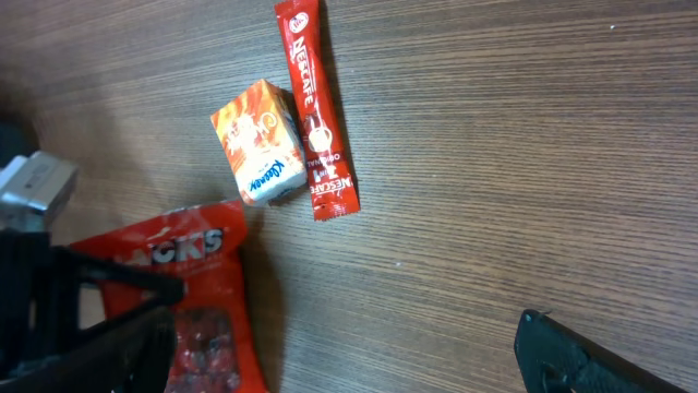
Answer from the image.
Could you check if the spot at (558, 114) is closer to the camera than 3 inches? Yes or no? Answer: No
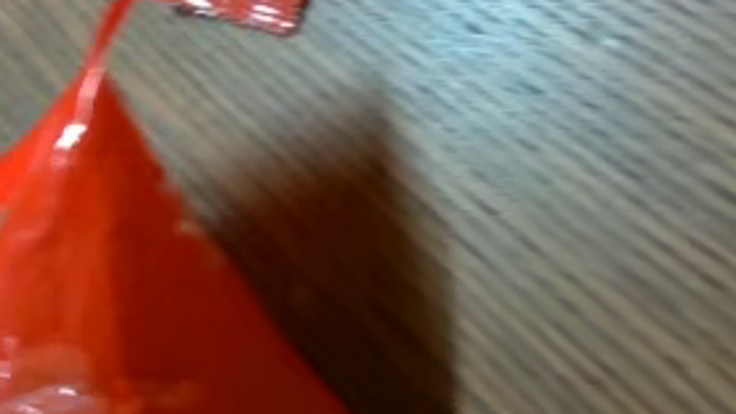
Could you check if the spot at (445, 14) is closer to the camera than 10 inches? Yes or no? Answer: Yes
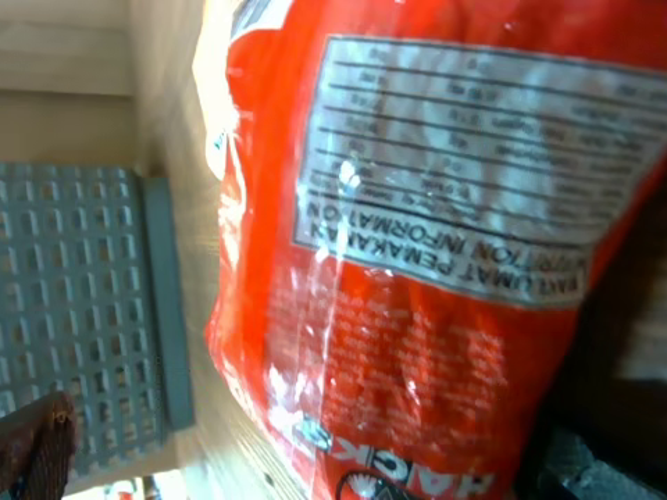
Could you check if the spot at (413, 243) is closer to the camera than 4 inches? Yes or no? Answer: Yes
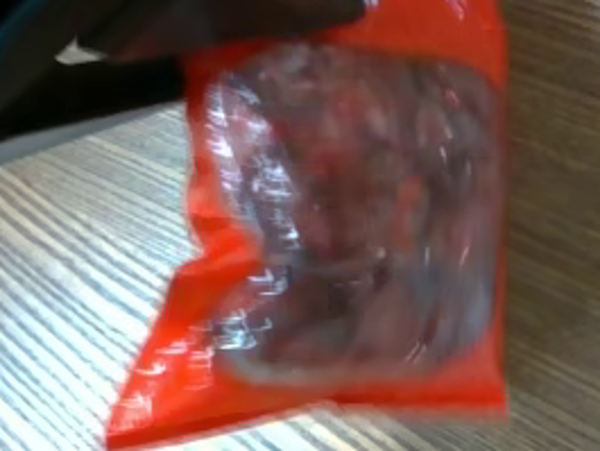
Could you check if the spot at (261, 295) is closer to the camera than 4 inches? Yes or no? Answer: No
